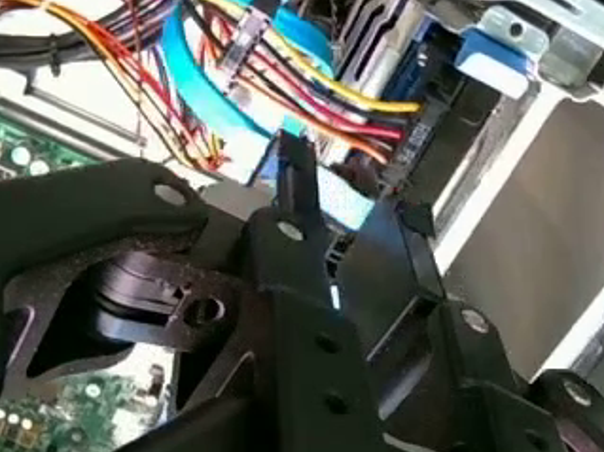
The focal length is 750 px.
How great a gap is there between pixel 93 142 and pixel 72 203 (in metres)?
0.263

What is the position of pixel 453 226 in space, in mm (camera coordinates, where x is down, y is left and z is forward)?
(0, -42, 207)

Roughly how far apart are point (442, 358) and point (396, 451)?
1.16 inches

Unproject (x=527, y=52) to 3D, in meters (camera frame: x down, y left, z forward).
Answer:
(-0.042, -0.054, 0.182)

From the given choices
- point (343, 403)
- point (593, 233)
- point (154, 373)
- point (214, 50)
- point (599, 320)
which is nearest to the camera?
point (343, 403)

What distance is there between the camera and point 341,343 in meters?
0.093

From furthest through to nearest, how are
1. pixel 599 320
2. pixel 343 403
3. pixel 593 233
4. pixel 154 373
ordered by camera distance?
pixel 154 373
pixel 593 233
pixel 599 320
pixel 343 403

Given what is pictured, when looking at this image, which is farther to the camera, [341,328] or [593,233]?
[593,233]

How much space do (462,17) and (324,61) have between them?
0.057 metres

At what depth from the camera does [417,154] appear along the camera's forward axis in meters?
0.196

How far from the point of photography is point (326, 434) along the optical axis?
3.02 inches

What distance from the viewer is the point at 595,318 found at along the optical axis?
20.2cm

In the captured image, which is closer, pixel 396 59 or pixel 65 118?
pixel 396 59

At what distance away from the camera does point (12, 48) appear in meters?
0.272

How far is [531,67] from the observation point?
183 millimetres

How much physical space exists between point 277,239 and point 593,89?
109mm

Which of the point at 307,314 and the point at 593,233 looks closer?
the point at 307,314

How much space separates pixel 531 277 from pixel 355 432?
21.7 centimetres

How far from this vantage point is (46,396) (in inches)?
15.66

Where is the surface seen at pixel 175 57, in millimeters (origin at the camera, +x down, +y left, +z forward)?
(-38, 29, 173)

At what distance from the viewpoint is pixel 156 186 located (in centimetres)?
11.4

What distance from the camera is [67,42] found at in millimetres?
282
